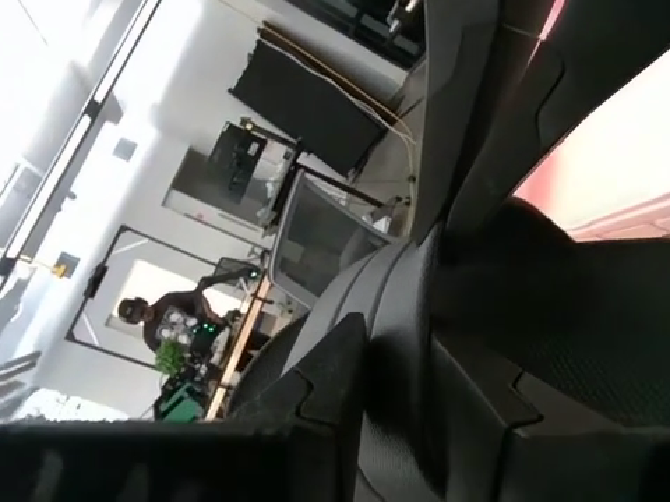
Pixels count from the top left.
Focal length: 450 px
Is the point at (x=39, y=48) at less than 7.4 m from the camera?
=> yes
Say which is nearer to the lens: the point at (x=186, y=331) or the point at (x=42, y=325).
=> point at (x=186, y=331)
which is nearer, the point at (x=501, y=35) or the point at (x=3, y=106)
=> point at (x=501, y=35)
Let me know the depth of the point at (x=365, y=200). Answer in m. Leave out the unit.
=> 3.50
How far off is the point at (x=267, y=396) from whoever took this picture, in m? Leave out the unit.
=> 0.07
